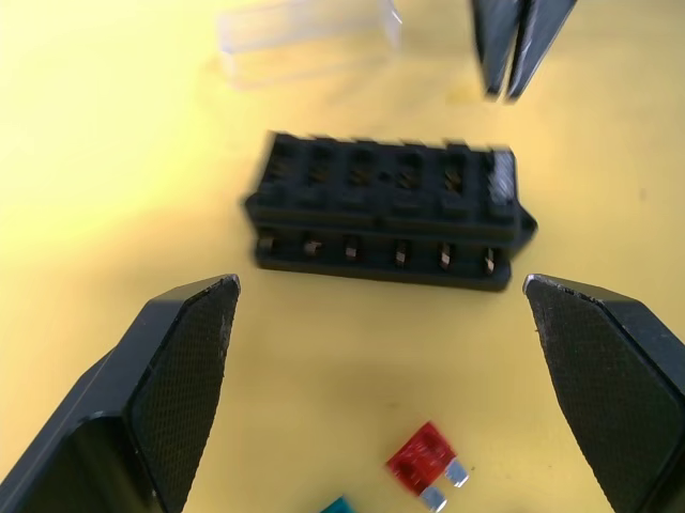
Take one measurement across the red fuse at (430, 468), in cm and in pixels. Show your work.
Actual size ≈ 1.7 cm
Opposite edges: (410, 489), (451, 448)
Size in pixels = √((451 − 410)² + (489 − 448)²) = 58 px
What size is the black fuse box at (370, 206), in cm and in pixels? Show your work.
Actual size ≈ 10.9 cm
Opposite edges: (249, 195), (536, 222)
Size in pixels = √((536 − 249)² + (222 − 195)²) = 288 px
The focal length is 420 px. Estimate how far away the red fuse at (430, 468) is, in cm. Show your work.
Distance = focal length × actual size ÷ size in pixels = 420 × 1.7 ÷ 58 = 12.3 cm
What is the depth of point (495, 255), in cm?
15.3
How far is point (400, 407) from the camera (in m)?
0.14
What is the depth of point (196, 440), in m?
0.07
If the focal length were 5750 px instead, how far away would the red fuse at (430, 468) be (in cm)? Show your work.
Distance = focal length × actual size ÷ size in pixels = 5750 × 1.7 ÷ 58 = 168.5 cm
